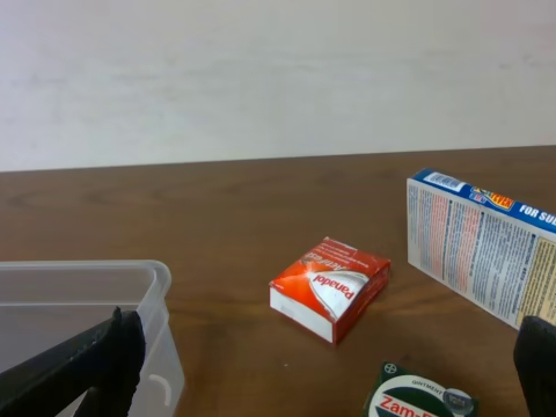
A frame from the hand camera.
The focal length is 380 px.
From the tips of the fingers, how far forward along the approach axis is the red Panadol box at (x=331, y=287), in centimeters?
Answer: approx. 17 cm
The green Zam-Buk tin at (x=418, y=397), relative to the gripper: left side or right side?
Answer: right
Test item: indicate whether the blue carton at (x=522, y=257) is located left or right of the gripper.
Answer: right
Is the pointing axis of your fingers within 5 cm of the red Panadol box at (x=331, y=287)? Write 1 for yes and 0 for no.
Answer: 0
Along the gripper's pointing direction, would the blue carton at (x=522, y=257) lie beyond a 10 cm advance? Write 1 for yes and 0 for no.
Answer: 1
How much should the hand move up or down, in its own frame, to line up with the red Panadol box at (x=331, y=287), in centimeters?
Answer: down by 11 cm
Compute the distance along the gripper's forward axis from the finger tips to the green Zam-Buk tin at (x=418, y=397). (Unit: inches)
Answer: approx. 3 in
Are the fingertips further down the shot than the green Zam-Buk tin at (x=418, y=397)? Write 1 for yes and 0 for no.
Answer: 0
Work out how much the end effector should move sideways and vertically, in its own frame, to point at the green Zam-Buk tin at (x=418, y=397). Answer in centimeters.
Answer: right by 5 cm / down by 13 cm
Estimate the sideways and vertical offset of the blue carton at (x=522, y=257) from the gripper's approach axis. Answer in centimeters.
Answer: right by 14 cm / down by 7 cm
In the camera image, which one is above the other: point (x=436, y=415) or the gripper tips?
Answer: the gripper tips
